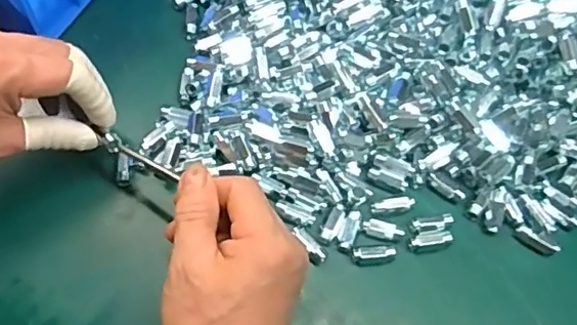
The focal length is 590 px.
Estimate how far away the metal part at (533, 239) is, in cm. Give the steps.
Edge pixels: (514, 229), (554, 254)
Real size ≈ 3.2 cm
Size in pixels = √((554 - 514)² + (254 - 229)²) = 47 px
Distance = focal length · real size / size in pixels = 590 · 3.2 / 47 = 40.2 cm
